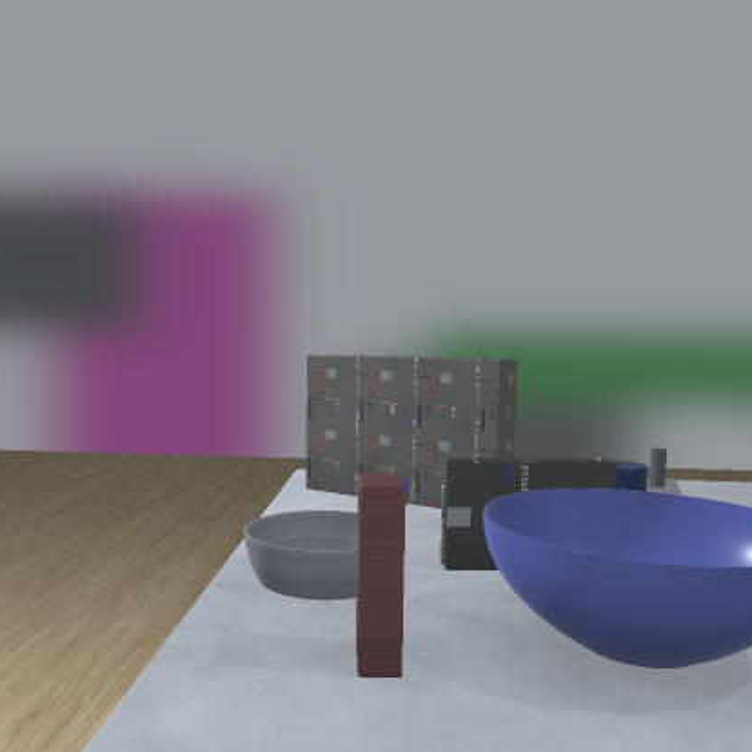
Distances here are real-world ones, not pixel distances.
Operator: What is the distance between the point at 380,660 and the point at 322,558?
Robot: ~87 millimeters.
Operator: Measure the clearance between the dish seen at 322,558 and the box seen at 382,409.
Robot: ~153 millimeters.
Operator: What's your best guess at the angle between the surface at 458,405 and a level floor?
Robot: ~90°.
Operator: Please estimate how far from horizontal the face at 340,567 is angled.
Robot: ~78°.
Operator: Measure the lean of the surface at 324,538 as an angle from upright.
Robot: ~20°.
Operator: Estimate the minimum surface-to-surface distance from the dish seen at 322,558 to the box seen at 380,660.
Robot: ~51 millimeters.
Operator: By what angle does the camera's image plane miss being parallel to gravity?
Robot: ~3°.
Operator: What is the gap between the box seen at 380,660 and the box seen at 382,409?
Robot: ~267 millimeters.
